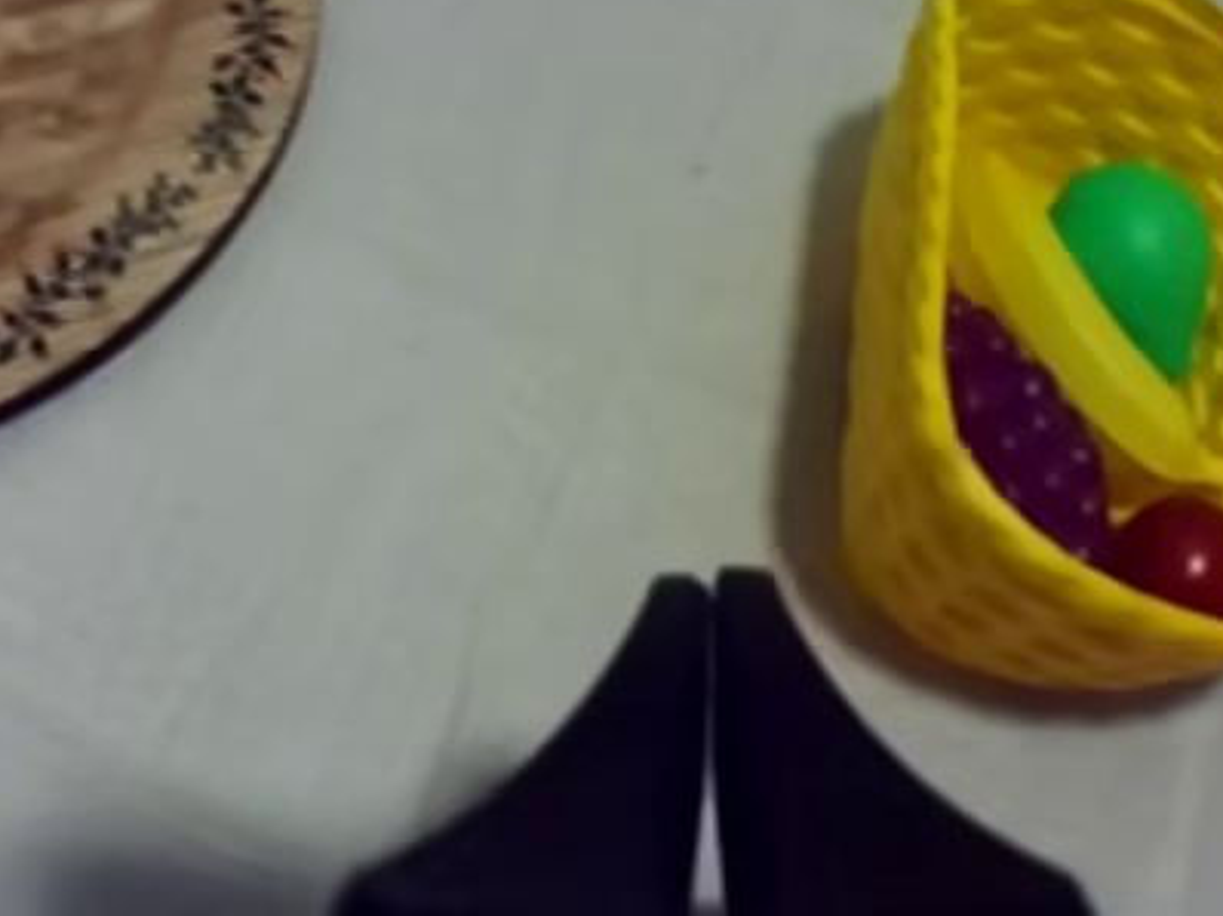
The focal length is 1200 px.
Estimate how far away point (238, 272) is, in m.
0.316
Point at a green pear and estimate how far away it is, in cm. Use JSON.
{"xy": [1129, 253], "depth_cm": 36.6}
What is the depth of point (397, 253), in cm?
33.7
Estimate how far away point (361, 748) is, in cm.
27.0
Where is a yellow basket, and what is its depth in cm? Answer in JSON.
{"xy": [984, 594], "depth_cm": 27.3}
